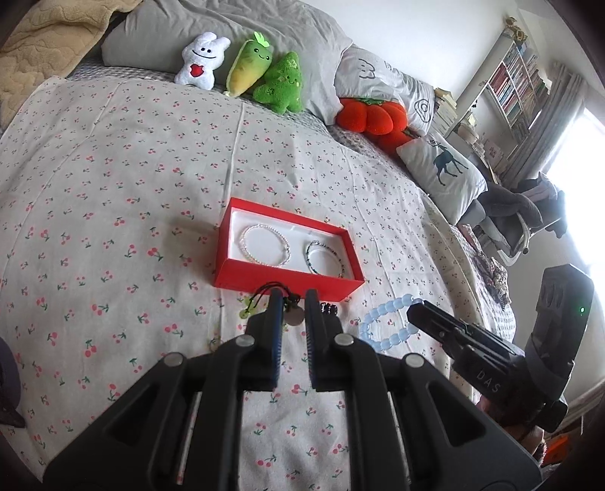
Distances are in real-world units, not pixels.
pixel (113, 109) → pixel (188, 184) length: 26.2 cm
camera depth of pixel (389, 123): 78.8 cm
depth to pixel (312, 230): 32.2 cm
depth to pixel (467, 260): 52.0 cm
camera range to pixel (312, 56): 61.2 cm
camera-to-pixel (112, 244) distance: 20.0 cm
